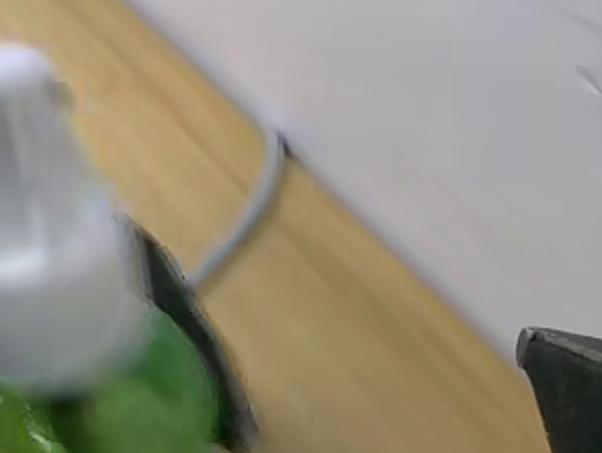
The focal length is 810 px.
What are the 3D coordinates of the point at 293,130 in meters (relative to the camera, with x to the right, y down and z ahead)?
(-0.004, -0.043, 0.372)

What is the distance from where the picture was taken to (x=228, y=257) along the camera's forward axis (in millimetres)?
326

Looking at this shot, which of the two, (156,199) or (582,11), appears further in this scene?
(156,199)

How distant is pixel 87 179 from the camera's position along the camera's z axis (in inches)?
4.03

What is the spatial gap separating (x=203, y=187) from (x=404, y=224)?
9.5 cm

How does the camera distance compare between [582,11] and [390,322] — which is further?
[390,322]

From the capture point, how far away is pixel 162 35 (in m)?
0.47

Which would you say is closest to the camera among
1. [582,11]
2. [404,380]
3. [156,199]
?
[582,11]

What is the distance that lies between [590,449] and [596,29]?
14.8 centimetres

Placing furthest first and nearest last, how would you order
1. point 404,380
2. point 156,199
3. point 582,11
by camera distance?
1. point 156,199
2. point 404,380
3. point 582,11

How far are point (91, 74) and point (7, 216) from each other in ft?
1.19

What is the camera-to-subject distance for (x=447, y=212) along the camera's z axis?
11.48 inches

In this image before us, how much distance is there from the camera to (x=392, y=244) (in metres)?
0.33

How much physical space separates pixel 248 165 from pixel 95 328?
0.895 ft

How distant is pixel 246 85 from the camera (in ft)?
1.30

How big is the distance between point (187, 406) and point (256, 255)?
20.8 centimetres

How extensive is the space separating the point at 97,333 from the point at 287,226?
0.24 metres

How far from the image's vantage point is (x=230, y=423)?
0.14m

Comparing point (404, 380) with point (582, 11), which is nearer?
point (582, 11)

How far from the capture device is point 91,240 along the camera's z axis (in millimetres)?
101

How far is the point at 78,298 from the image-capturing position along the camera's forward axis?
101 mm

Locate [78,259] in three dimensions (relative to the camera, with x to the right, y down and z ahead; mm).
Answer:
(-28, 4, 99)

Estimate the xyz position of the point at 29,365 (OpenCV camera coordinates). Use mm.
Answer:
(-37, 19, 103)
